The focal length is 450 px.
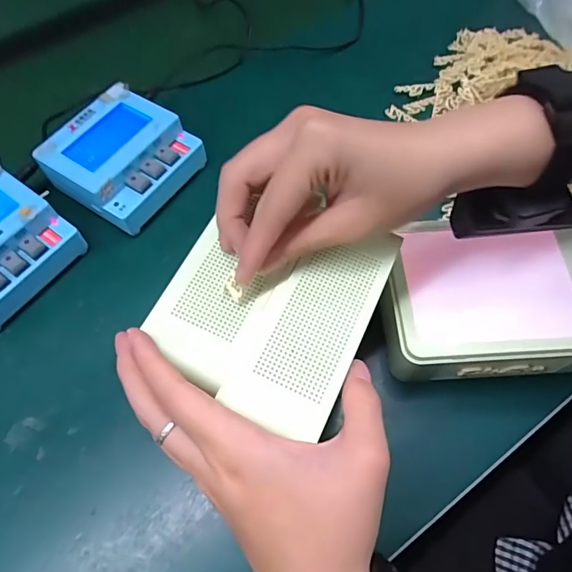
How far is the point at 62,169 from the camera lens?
1.192ft

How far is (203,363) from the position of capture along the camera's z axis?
231 mm

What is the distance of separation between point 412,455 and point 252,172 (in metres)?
0.217

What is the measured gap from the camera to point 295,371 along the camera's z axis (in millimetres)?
228

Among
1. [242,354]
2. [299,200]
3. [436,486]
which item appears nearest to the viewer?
[299,200]

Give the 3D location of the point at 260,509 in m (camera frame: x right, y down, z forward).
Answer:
(-0.011, 0.094, 0.190)

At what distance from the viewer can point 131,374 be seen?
22.7 centimetres

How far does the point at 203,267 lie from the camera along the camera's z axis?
245mm

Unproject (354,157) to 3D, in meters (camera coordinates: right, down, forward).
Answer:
(0.030, -0.057, 0.200)

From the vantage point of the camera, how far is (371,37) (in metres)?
0.753

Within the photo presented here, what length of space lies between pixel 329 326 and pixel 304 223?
0.184 ft

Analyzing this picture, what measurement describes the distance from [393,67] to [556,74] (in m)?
0.629

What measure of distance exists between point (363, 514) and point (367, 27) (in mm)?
759

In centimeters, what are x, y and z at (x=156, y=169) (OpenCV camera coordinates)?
(-10.8, -9.7, 37.8)

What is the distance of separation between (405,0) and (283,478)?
2.284ft

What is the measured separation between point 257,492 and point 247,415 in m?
0.036

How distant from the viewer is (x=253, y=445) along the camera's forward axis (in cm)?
19.8

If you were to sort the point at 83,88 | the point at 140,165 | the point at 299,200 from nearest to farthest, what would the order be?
1. the point at 299,200
2. the point at 140,165
3. the point at 83,88

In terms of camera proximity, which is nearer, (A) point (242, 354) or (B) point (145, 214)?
(A) point (242, 354)

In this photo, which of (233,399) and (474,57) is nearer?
(233,399)

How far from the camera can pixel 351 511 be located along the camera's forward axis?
188 mm

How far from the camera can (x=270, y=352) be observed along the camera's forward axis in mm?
232

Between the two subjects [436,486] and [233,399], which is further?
[436,486]
